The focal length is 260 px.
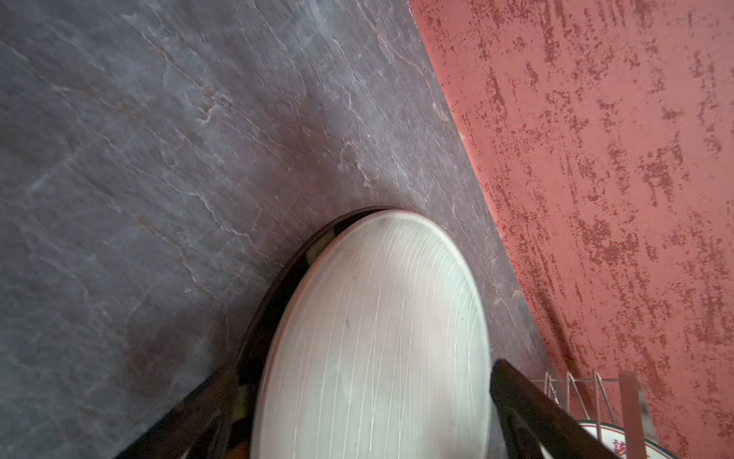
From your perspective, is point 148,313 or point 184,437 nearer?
point 184,437

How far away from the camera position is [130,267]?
104 millimetres

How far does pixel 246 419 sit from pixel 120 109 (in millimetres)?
132

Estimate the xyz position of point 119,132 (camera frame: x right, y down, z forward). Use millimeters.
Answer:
(-104, -38, 109)

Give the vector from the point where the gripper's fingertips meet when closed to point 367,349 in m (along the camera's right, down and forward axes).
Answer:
(0.002, 0.022, 0.069)

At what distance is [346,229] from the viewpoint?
5.85 inches

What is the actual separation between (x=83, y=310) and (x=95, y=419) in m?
0.036

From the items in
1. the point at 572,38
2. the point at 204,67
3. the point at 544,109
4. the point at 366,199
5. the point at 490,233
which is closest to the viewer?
the point at 204,67

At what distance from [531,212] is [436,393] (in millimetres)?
290

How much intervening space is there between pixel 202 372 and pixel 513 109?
1.269 feet

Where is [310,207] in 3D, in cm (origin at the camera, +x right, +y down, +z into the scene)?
(-3.5, -1.2, 16.7)

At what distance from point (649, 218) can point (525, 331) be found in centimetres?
20.3

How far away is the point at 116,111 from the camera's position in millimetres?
109

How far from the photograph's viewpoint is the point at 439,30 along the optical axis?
1.069 feet

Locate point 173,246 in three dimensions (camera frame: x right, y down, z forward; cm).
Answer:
(-8.5, 0.8, 11.5)

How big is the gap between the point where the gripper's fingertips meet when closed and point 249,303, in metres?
0.070

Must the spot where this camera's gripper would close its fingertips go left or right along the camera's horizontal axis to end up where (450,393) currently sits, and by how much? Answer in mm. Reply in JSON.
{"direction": "right", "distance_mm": 69}

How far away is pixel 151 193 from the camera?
113mm

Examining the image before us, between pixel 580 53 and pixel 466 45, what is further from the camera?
pixel 466 45

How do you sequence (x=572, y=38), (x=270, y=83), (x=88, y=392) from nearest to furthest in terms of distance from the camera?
1. (x=88, y=392)
2. (x=270, y=83)
3. (x=572, y=38)

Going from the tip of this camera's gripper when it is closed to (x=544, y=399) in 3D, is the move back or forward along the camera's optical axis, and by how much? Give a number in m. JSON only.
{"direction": "back", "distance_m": 0.022}

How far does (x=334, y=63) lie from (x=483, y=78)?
218mm

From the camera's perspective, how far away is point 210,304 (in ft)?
0.394

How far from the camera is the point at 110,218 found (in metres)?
0.103

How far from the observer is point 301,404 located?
0.127 meters

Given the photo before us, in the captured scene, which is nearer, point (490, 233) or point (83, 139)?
point (83, 139)

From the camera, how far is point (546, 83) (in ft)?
0.956
